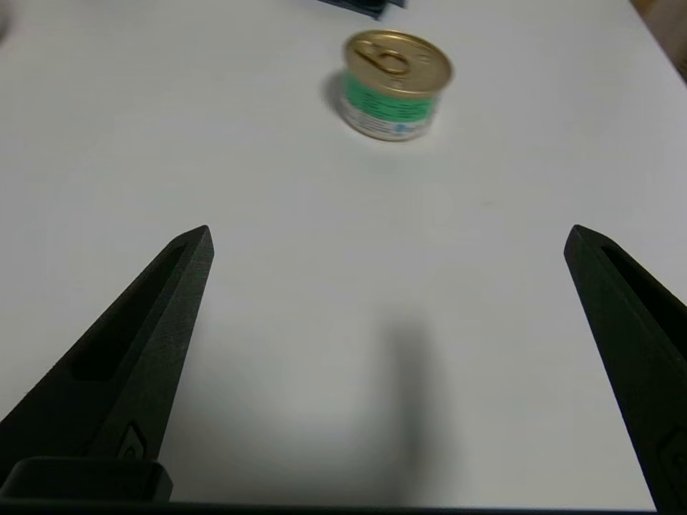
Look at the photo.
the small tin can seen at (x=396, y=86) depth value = 10.7 in
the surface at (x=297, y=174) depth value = 10.5 in
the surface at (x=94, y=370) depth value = 3.3 in
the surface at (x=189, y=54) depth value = 12.7 in
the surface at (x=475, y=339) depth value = 8.5 in
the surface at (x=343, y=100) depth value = 11.8 in
